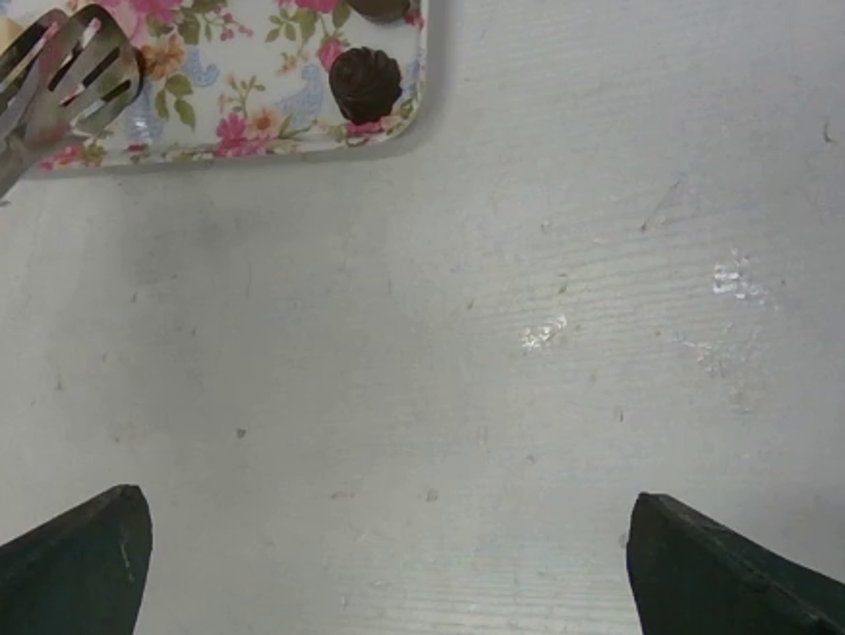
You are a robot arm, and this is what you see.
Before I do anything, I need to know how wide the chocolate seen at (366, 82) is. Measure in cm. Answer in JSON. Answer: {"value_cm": 2.8}
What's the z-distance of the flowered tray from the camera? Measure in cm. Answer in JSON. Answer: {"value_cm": 36.4}
